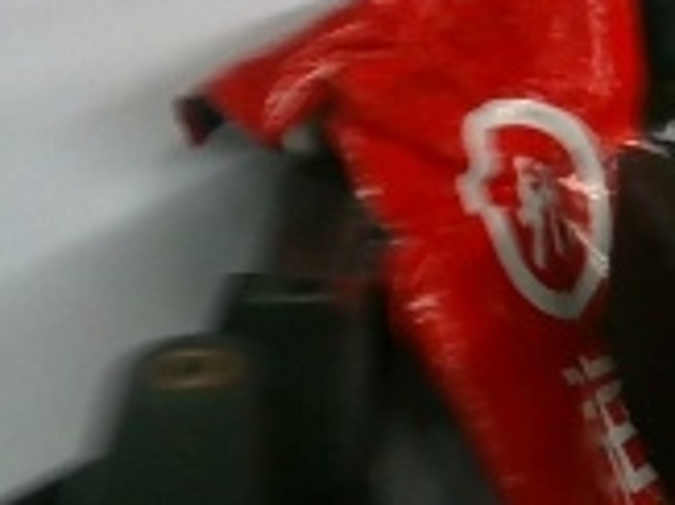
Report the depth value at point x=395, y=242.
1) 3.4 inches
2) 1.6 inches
1) 3.4 inches
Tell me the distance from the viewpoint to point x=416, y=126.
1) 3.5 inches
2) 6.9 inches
1) 3.5 inches
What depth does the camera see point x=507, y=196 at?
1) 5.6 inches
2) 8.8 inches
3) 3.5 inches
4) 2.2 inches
3) 3.5 inches
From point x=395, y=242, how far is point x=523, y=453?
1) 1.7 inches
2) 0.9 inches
2) 0.9 inches
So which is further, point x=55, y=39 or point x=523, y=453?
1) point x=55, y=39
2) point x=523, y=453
1) point x=55, y=39
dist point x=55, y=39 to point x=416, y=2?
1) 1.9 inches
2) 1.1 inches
1) 1.9 inches
